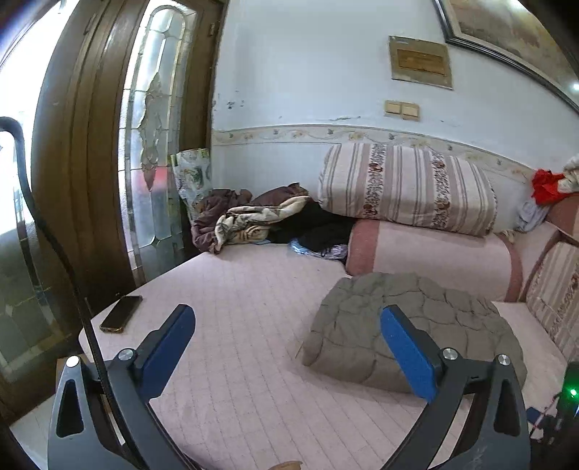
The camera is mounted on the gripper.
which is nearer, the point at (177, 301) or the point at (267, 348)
The point at (267, 348)
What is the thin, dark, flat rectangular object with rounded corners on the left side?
It is a phone.
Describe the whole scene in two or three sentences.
A wide, pale pink padded surface like a bed holds a folded grey quilt, striped bedding and a pile of crumpled clothes or fabric, with a dark phone near its left edge. Dark wood framing with patterned glass stands on the left, and the pale wall behind has a decorative border and a light switch. Blue and black gripper fingers reach in from the bottom of the view.
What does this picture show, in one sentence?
It shows a gripper's view of a pale bed-like surface with folded bedding, a heap of fabric and a phone on it.
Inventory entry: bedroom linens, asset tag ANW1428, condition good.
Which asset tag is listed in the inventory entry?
The asset tag listed is ANW1428.
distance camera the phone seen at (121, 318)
41.0 cm
